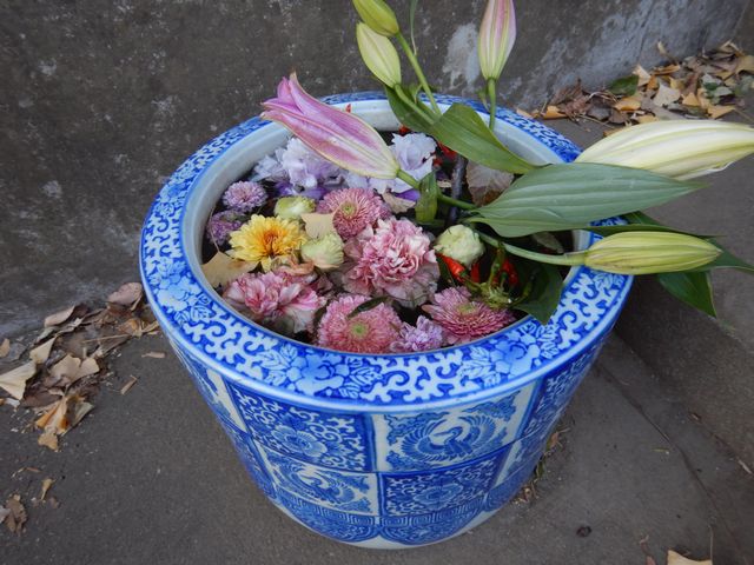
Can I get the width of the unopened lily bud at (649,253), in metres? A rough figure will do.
0.03

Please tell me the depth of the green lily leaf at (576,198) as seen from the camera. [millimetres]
607

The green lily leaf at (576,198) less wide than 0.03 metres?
no

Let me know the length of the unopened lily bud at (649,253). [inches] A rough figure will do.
4

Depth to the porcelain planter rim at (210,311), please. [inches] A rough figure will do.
24

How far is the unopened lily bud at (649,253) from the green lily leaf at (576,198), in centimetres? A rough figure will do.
7

